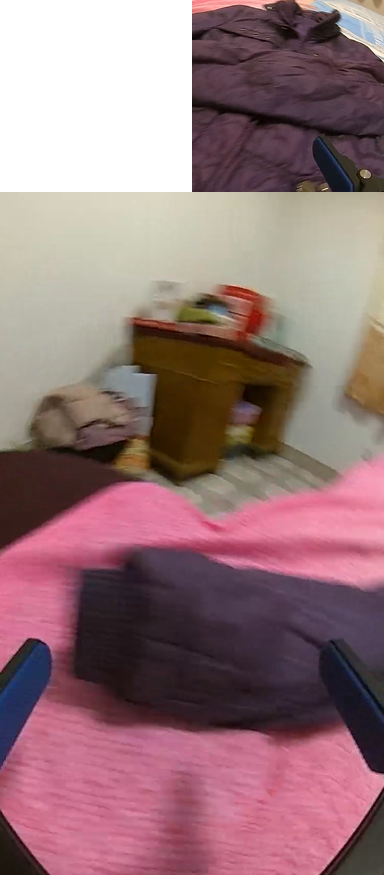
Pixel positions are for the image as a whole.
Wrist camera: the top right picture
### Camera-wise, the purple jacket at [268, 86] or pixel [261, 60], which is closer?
Weighing the purple jacket at [268, 86] against pixel [261, 60] for camera distance, the nearer is the purple jacket at [268, 86].

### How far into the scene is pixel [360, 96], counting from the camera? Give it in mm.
The z-distance from the camera to pixel [360, 96] is 220 mm.

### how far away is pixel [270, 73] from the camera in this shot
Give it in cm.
Looking through the camera, pixel [270, 73] is about 22.9 cm away.

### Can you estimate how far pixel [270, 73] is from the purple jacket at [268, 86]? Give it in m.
The actual distance between the purple jacket at [268, 86] and pixel [270, 73] is close to 0.028 m.

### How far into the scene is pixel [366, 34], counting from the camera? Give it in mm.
The range from the camera to pixel [366, 34] is 525 mm.

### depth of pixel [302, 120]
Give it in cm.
The estimated depth of pixel [302, 120] from the camera is 18.9 cm.

